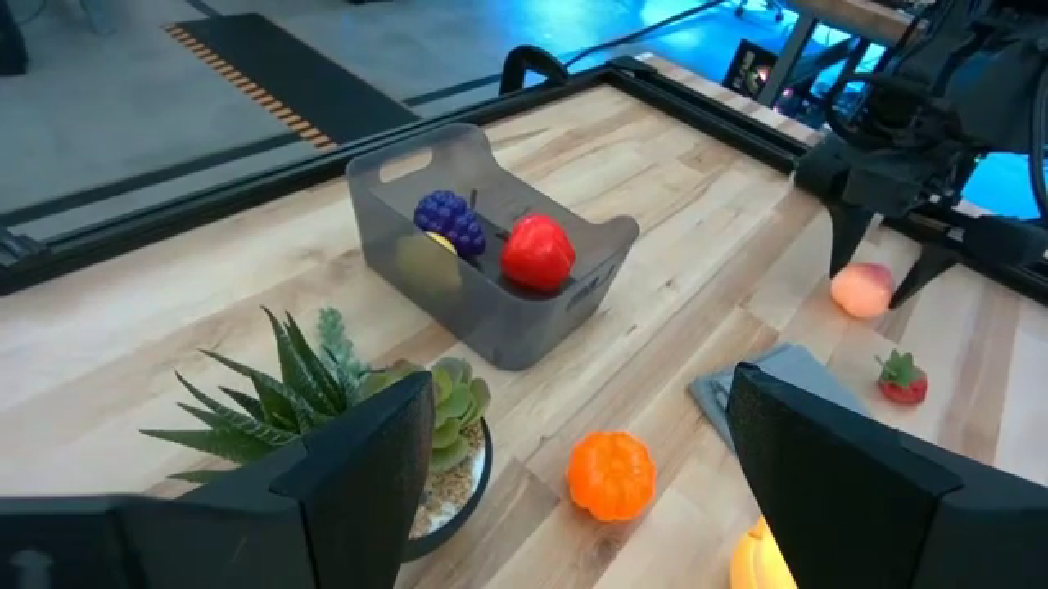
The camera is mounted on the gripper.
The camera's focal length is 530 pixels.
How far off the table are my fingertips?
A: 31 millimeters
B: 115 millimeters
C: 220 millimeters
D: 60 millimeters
C
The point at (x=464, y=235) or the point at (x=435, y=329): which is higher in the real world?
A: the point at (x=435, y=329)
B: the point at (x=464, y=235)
B
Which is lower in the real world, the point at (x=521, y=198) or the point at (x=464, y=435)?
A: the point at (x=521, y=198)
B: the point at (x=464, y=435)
A
